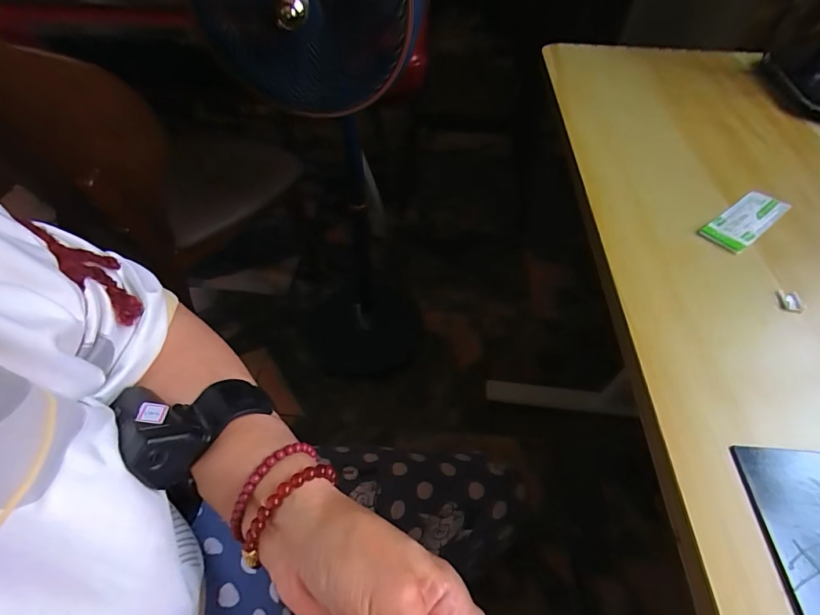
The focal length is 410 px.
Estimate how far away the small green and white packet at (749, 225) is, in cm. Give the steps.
Opposite edges: (697, 234), (790, 205)
Physical size ≈ 7.7 cm
Apparent size = √((790 − 697)² + (234 − 205)²) = 97 px
Depth = focal length × physical size / apparent size = 410 × 7.7 / 97 = 32.5 cm
